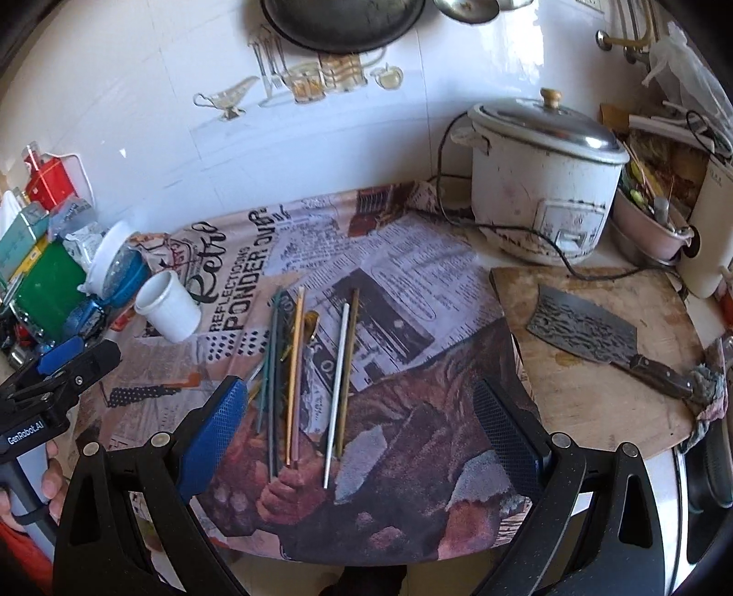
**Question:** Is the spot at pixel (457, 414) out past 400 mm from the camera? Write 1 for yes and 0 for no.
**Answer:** 0

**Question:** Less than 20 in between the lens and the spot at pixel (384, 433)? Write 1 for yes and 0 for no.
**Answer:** 1

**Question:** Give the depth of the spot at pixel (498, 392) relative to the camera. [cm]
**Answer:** 9.6

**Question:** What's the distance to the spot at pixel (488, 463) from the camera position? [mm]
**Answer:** 223

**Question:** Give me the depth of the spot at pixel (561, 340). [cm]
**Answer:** 26.8

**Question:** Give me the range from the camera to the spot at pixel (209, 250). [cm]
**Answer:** 56.9

